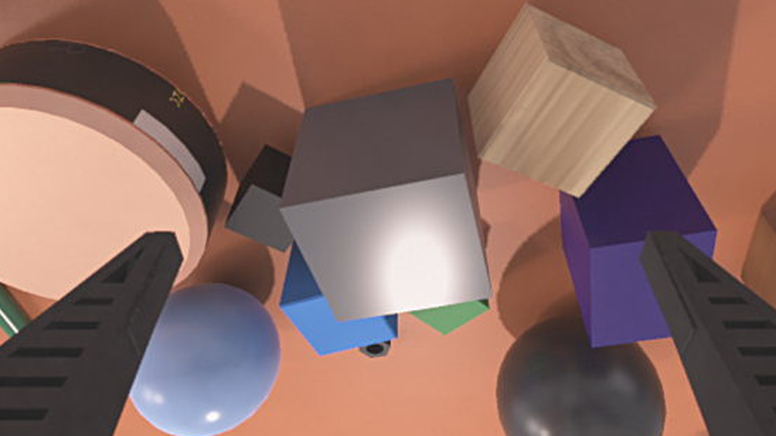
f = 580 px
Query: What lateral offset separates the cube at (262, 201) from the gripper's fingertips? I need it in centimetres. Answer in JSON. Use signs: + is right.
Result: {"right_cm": -4.8}
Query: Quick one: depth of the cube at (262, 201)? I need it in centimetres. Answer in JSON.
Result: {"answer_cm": 18.4}
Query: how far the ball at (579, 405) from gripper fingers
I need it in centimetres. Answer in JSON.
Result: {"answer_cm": 12.4}
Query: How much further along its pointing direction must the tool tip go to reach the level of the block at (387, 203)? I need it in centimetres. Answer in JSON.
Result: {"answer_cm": 2.7}
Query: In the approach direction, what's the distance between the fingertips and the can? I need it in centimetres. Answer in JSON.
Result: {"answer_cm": 4.0}
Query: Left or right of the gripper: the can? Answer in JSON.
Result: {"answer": "left"}
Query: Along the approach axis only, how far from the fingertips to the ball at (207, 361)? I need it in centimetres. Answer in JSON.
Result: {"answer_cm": 3.2}
